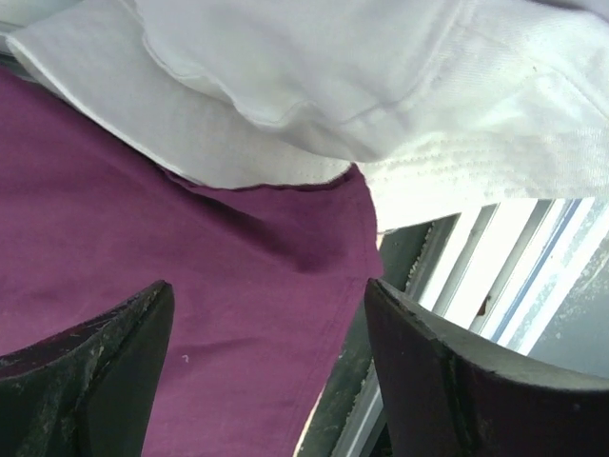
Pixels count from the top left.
Along the gripper's forward direction, how far do the fingertips have left to the white cloth near [490, 100]?

about 1.2 inches

So if I just push forward from here, do I pass within 1.6 inches of the white cloth near [490, 100]?

no

